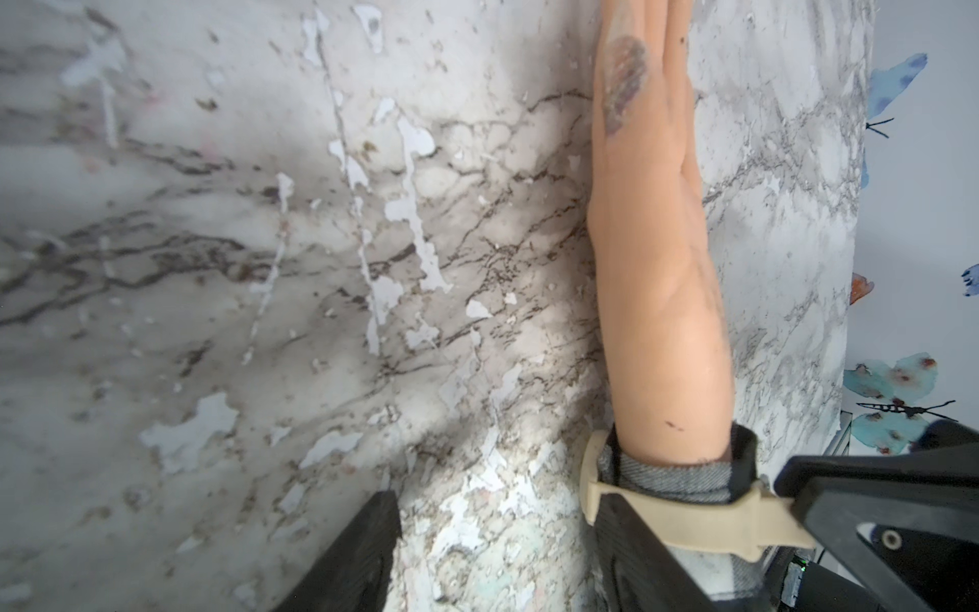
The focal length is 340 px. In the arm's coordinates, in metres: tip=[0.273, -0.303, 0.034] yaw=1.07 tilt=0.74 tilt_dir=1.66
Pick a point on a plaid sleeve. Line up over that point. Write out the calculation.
Plaid sleeve: at (725, 577)
Spot straight below the gripper: (455, 473)
Offset right in the image ≈ 0.070 m
Offset up in the image ≈ -0.034 m
Image right, in the arm's axes = (cos(yaw), sin(yaw)) = (cos(1.07), sin(1.07)) = (0.480, 0.877)
Image up, in the arm's axes = (-sin(yaw), cos(yaw)) = (-0.877, 0.480)
Move = offset right · image right + offset up · image up = 0.070 · (0.480, 0.877) + (-0.034) · (-0.877, 0.480) = (0.063, 0.045) m
Target = tip + move = (0.273, -0.303) + (0.063, 0.045) = (0.336, -0.258) m
Length of the move = √(0.063² + 0.045²) = 0.077 m
Lined up to begin with (within 0.02 m)? 0.077 ≥ 0.02, so no
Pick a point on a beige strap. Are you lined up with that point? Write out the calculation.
Beige strap: at (739, 528)
Spot straight below the gripper: (455, 473)
Offset right in the image ≈ 0.069 m
Offset up in the image ≈ -0.016 m
Image right, in the arm's axes = (cos(yaw), sin(yaw)) = (cos(1.07), sin(1.07)) = (0.480, 0.877)
Image up, in the arm's axes = (-sin(yaw), cos(yaw)) = (-0.877, 0.480)
Move = offset right · image right + offset up · image up = 0.069 · (0.480, 0.877) + (-0.016) · (-0.877, 0.480) = (0.047, 0.053) m
Target = tip + move = (0.273, -0.303) + (0.047, 0.053) = (0.320, -0.250) m
Length of the move = √(0.047² + 0.053²) = 0.071 m
Lined up (within 0.02 m)? 0.071 ≥ 0.02, so no
